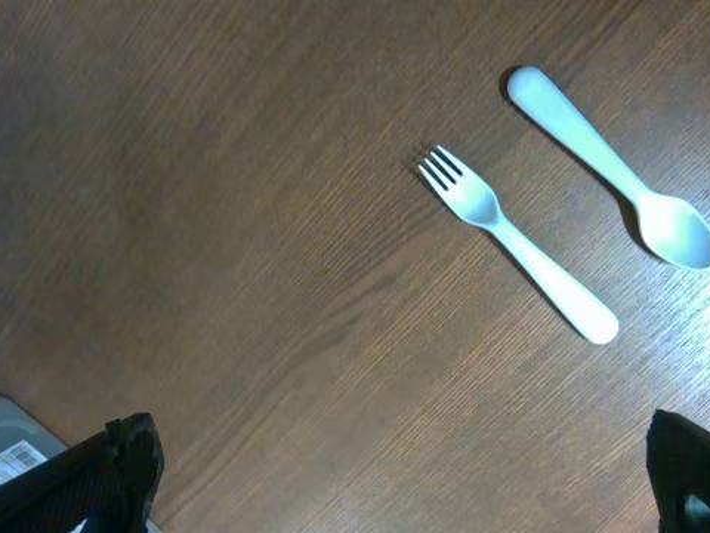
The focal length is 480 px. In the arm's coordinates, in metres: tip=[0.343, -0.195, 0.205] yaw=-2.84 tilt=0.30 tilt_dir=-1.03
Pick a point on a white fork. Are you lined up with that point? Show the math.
White fork: pixel (466, 194)
Where the gripper would land: (419, 274)
Error right in the image: about 0.029 m
Error up in the image: about 0.050 m
Image right, in the arm's axes = (cos(yaw), sin(yaw)) = (cos(-2.84), sin(-2.84)) = (-0.955, -0.297)
Image up, in the arm's axes = (-sin(yaw), cos(yaw)) = (0.297, -0.955)
Move = error right * image right + error up * image up = 0.029 * (-0.955, -0.297) + 0.050 * (0.297, -0.955) = (-0.013, -0.056) m
Goal = tip + move = (0.343, -0.195) + (-0.013, -0.056) = (0.330, -0.251) m
Distance to move = sqrt((-0.013)^2 + (-0.056)^2) = 0.057 m
Lined up (within 0.02 m)? 0.057 >= 0.02, so no
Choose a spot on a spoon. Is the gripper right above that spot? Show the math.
Spoon: pixel (678, 234)
Where the gripper would land: (419, 274)
Error right in the image: about 0.154 m
Error up in the image: about 0.027 m
Image right, in the arm's axes = (cos(yaw), sin(yaw)) = (cos(-2.84), sin(-2.84)) = (-0.955, -0.297)
Image up, in the arm's axes = (-sin(yaw), cos(yaw)) = (0.297, -0.955)
Move = error right * image right + error up * image up = 0.154 * (-0.955, -0.297) + 0.027 * (0.297, -0.955) = (-0.139, -0.072) m
Goal = tip + move = (0.343, -0.195) + (-0.139, -0.072) = (0.204, -0.267) m
Distance to move = sqrt((-0.139)^2 + (-0.072)^2) = 0.157 m
Lined up (within 0.02 m)? 0.157 >= 0.02, so no
